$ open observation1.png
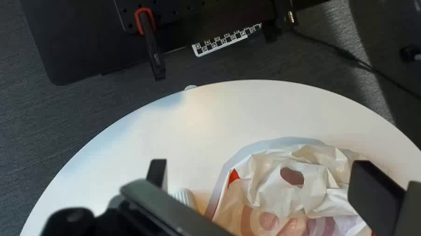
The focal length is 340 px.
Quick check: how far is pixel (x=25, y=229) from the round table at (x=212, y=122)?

41.5 centimeters

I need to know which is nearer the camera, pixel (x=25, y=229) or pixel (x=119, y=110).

pixel (x=25, y=229)

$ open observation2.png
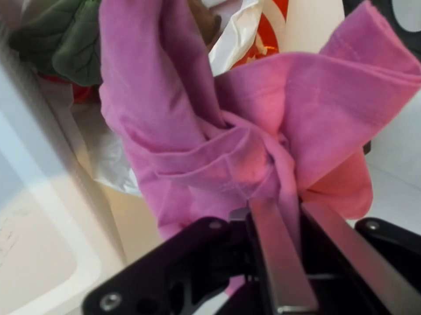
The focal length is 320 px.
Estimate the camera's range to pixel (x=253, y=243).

10.3 centimeters

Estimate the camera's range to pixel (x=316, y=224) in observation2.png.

12.2 centimeters

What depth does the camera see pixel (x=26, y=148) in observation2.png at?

29.1 centimeters

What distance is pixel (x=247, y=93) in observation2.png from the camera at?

14.5 centimeters

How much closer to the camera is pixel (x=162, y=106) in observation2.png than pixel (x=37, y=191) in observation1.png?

124.9 centimeters

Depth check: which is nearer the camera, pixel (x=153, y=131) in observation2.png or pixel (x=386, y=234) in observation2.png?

pixel (x=386, y=234) in observation2.png

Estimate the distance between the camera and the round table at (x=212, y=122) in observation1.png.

66.4 centimeters

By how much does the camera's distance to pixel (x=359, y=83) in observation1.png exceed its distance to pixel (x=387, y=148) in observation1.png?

74.0 centimeters

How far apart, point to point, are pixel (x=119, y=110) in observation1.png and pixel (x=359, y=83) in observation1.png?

99.2 centimeters

